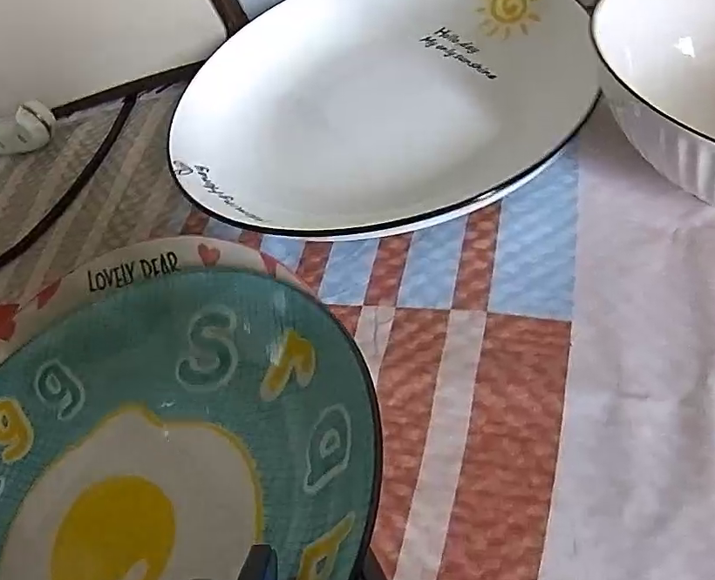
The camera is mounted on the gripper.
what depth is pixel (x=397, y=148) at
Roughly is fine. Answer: 29 centimeters
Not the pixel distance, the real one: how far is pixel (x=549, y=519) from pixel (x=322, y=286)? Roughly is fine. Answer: 13 centimeters
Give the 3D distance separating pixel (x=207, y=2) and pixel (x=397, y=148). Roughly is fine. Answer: 15 centimeters
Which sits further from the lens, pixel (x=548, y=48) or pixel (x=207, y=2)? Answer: pixel (x=207, y=2)
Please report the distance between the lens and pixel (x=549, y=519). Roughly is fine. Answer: 18 centimeters
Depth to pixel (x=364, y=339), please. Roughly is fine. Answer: 24 centimeters
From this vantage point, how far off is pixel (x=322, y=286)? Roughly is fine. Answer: 26 centimeters
